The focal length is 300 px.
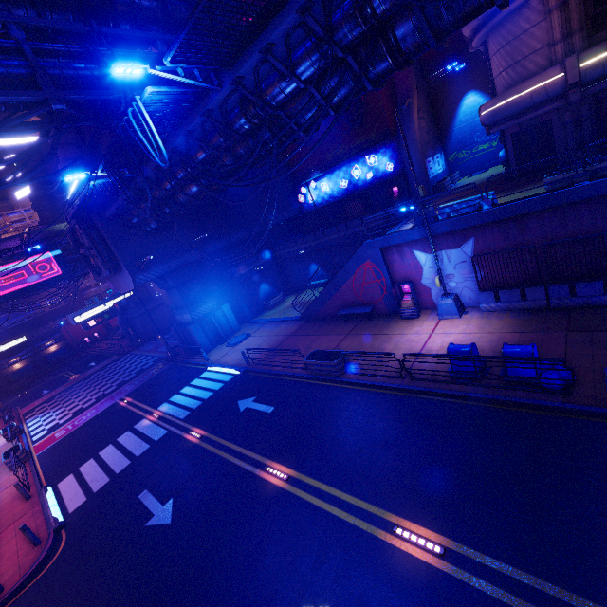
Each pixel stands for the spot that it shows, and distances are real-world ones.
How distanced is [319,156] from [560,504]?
31563mm

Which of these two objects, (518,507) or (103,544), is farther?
(103,544)

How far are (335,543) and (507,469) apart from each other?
484 cm

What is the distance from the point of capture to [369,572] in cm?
695

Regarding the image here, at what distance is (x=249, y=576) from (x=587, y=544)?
761cm

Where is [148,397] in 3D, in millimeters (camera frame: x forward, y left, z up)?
(22016, 11249, -6845)

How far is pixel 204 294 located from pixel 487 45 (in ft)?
84.3

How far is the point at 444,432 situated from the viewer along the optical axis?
9531mm

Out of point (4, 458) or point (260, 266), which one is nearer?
point (4, 458)

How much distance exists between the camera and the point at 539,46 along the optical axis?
14039 millimetres

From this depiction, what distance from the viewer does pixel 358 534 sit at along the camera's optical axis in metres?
7.80

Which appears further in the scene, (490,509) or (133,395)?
(133,395)

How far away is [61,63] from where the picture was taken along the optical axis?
1055 centimetres

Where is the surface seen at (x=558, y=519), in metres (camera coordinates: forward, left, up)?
(6.48, -5.44, -4.61)

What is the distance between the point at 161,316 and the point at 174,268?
20090 mm

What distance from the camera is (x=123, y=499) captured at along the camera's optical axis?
12734 millimetres

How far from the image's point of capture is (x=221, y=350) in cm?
2461

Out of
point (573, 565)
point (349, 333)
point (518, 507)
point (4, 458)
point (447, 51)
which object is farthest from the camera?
point (447, 51)

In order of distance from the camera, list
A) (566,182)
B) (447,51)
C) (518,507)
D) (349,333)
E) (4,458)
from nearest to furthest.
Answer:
(518,507), (566,182), (349,333), (4,458), (447,51)

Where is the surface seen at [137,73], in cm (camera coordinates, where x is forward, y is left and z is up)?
(816, 445, 619)

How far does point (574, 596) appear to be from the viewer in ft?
17.7

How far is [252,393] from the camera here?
54.5 feet

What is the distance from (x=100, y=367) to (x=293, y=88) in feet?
131
